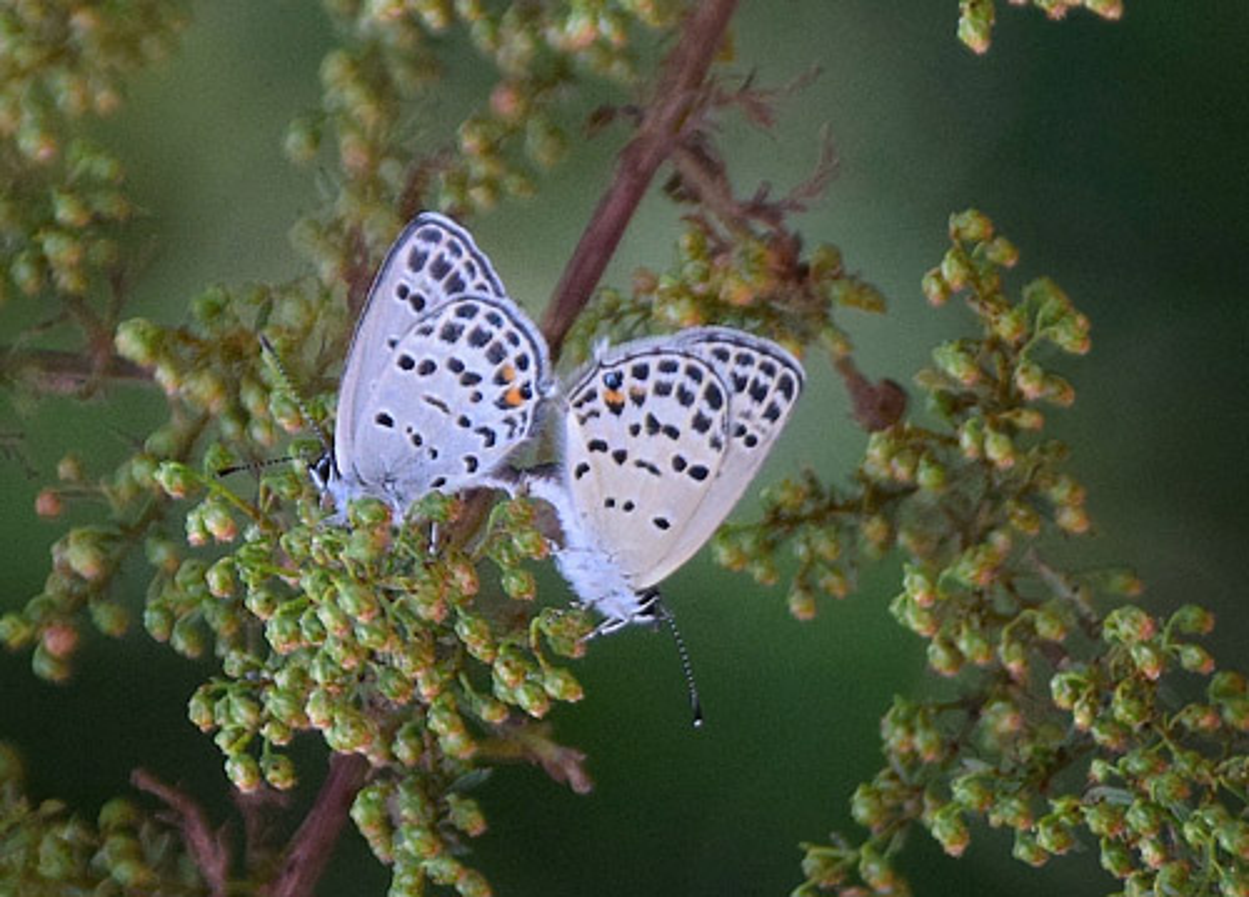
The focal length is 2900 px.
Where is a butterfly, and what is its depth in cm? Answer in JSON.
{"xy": [660, 458], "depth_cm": 13.8}
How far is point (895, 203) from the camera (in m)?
0.146
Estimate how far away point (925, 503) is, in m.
0.135
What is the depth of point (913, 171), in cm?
14.5
